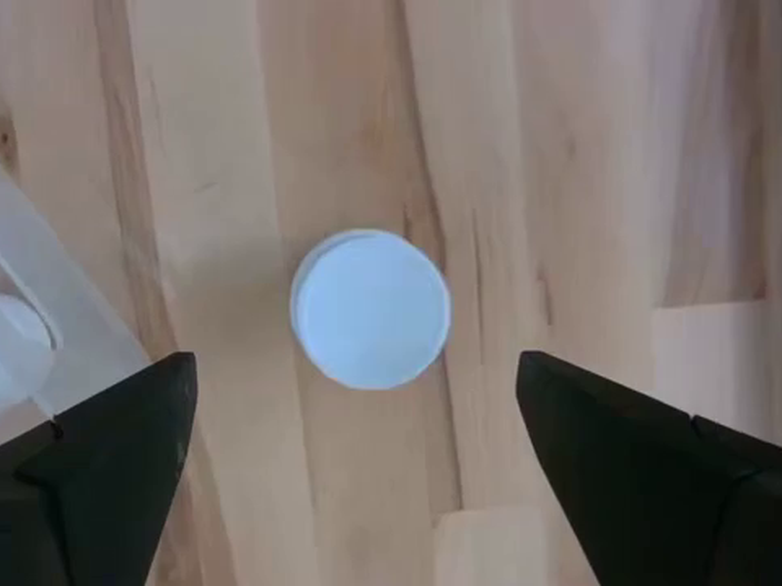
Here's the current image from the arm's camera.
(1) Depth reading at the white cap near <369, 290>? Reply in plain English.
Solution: The camera is 5.1 inches from the white cap near <369, 290>.
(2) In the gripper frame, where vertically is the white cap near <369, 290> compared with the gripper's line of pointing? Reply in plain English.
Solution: Target offset 0.4 inches up.
